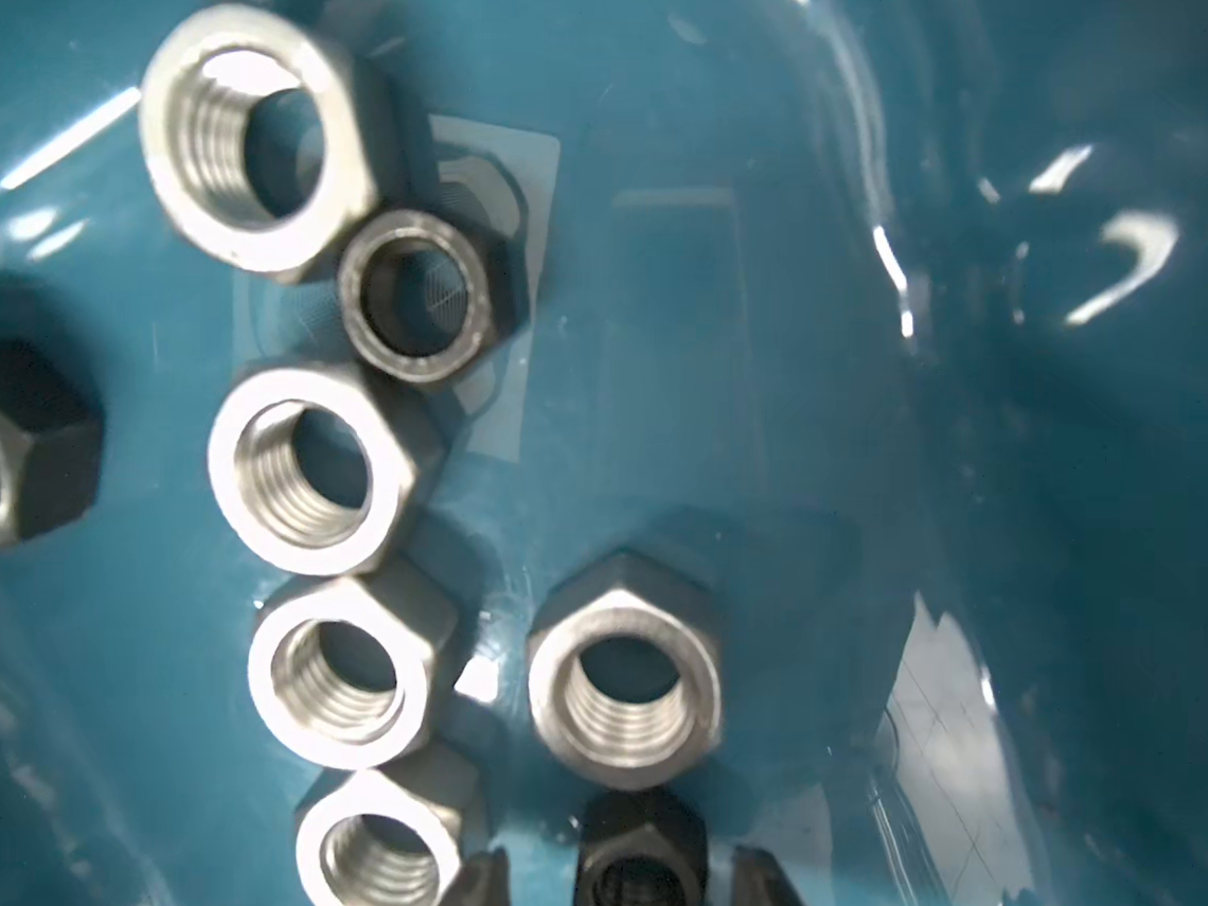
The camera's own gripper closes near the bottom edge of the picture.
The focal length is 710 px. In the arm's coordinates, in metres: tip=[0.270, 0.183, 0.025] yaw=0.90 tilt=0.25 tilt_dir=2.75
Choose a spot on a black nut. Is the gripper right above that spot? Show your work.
Black nut: pixel (640, 885)
Where the gripper would land: (629, 887)
Error right in the picture: about 0.001 m
Error up in the picture: about -0.002 m
Picture right, in the arm's axes = (cos(yaw), sin(yaw)) = (cos(0.90), sin(0.90)) = (0.622, 0.783)
Picture up, in the arm's axes = (-sin(yaw), cos(yaw)) = (-0.783, 0.622)
Move = error right * picture right + error up * picture up = 0.001 * (0.622, 0.783) + (-0.002) * (-0.783, 0.622) = (0.002, 0.000) m
Target = tip + move = (0.270, 0.183) + (0.002, 0.000) = (0.272, 0.183) m
Length of the move = sqrt(0.002^2 + 0.000^2) = 0.002 m
Lined up (within 0.02 m)? 0.002 < 0.02, so yes
